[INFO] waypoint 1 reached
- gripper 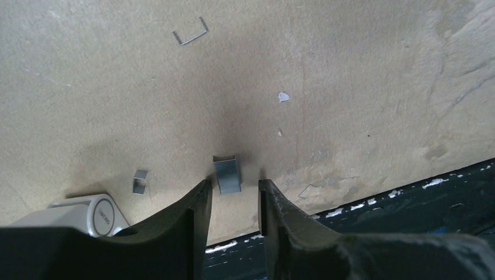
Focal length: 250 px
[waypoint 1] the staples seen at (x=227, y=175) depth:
14.6 cm
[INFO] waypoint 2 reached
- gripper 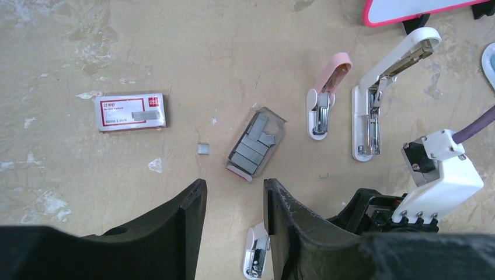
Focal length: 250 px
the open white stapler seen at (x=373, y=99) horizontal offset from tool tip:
Right 16.5 cm
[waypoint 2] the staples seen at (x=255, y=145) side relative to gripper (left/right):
Right
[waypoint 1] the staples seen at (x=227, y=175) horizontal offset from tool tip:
Left 0.6 cm
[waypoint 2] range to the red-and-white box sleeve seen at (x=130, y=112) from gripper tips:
17.8 cm
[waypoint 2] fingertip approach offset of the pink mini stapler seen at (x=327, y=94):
17.3 cm
